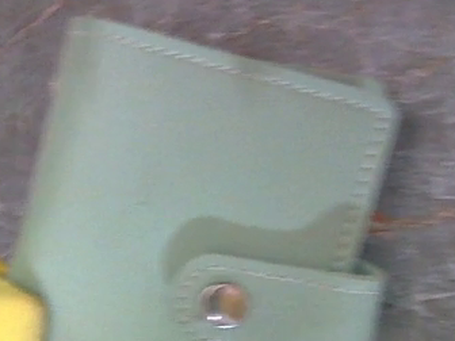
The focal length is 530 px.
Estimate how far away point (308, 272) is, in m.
0.115
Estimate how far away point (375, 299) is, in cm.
11.6
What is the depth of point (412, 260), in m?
0.125
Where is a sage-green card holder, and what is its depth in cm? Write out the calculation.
Pixel: (206, 179)
Opposite edges: (19, 240), (376, 324)
Size in pixels = √((376 - 19)² + (324 - 240)²) = 367 px
Actual size ≈ 8.3 cm
Depth = focal length × actual size / size in pixels = 530 × 8.3 / 367 = 12.0 cm
